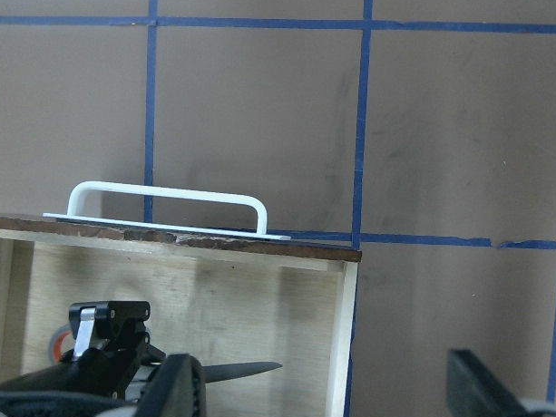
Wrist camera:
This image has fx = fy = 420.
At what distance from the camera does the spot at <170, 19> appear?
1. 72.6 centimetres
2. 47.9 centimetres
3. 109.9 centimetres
2
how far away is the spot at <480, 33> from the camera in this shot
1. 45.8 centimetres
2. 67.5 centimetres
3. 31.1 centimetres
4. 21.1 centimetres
1
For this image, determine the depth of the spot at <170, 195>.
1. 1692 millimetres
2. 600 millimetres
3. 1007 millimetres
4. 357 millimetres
4
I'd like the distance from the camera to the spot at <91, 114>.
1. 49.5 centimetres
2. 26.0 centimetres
1
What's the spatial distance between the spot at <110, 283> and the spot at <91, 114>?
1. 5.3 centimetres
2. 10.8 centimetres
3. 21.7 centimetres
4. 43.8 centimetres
3
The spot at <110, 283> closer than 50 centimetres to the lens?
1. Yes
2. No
1
